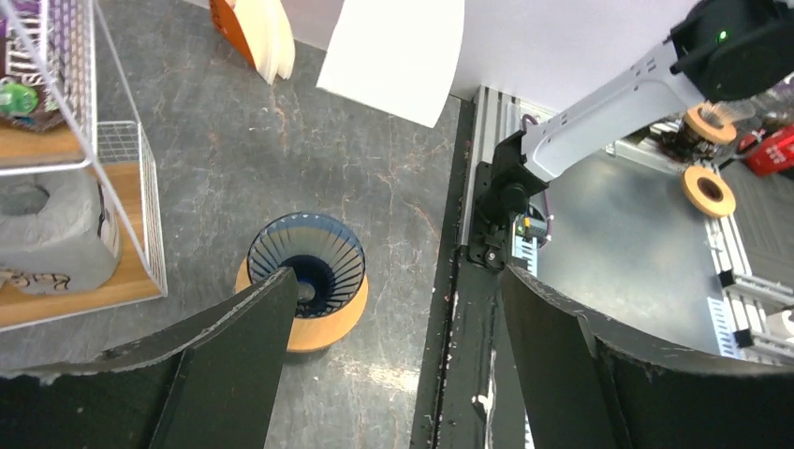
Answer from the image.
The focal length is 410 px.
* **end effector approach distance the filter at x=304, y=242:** 5.8 inches
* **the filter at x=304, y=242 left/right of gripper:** left
